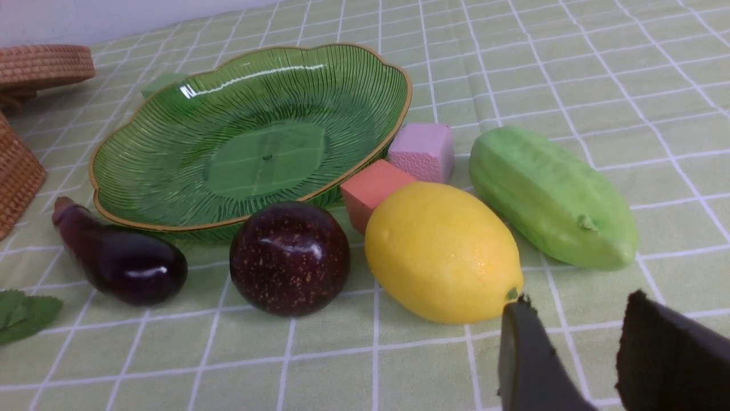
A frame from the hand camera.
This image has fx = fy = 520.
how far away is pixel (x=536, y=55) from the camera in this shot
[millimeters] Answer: I'd say 493 millimeters.
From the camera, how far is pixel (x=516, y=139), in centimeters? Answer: Estimated at 32.1 centimeters.
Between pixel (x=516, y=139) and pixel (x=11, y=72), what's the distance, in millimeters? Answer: Around 504 millimeters.
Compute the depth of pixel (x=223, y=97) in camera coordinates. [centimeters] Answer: Maybe 48.5 centimeters.
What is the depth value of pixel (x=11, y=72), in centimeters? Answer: Roughly 51.9 centimeters from the viewpoint.
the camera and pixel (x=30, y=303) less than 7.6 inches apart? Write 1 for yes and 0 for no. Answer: 0
